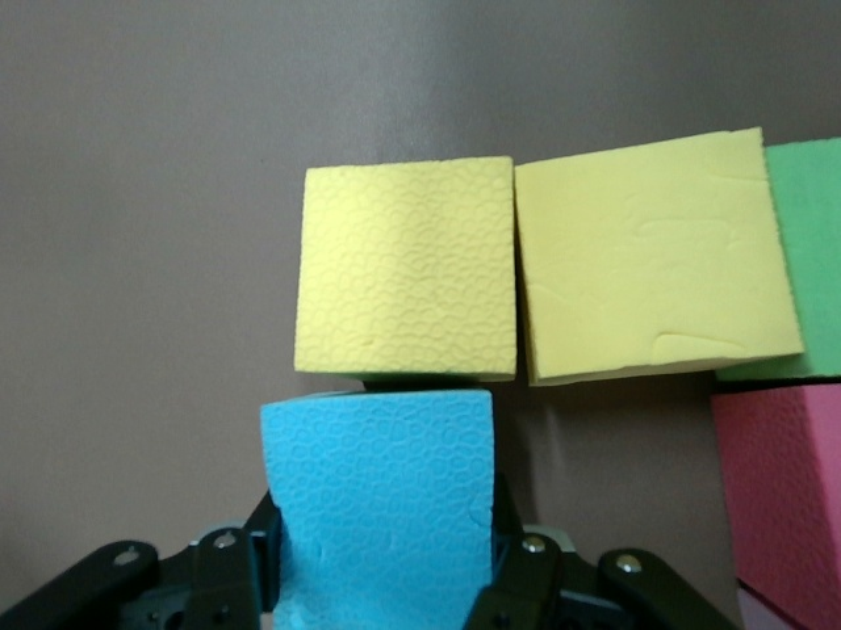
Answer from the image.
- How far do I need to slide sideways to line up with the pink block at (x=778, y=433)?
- 10.3 centimetres to the right, more or less.
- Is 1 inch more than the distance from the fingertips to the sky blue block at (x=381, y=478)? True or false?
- false
